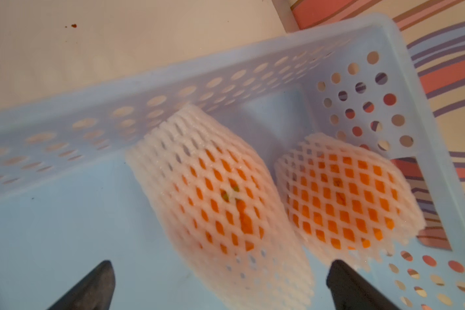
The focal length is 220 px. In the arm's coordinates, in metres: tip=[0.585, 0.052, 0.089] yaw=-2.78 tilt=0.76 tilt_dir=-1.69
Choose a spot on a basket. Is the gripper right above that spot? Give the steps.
Basket: at (332, 80)
Where the gripper would land: (210, 264)
Offset right in the picture: about 0.112 m
Offset up in the picture: about 0.118 m
Picture right, in the arm's axes = (cos(yaw), sin(yaw)) = (cos(-2.78), sin(-2.78)) = (-0.935, -0.354)
Picture up, in the arm's axes = (-sin(yaw), cos(yaw)) = (0.354, -0.935)
Move = offset right * picture right + offset up * picture up = 0.112 * (-0.935, -0.354) + 0.118 * (0.354, -0.935) = (-0.063, -0.150) m
Goal = tip + move = (0.585, 0.052) + (-0.063, -0.150) = (0.522, -0.098) m
Distance to move = sqrt((-0.063)^2 + (-0.150)^2) = 0.163 m
Lined up (within 0.02 m)? 0.163 >= 0.02, so no
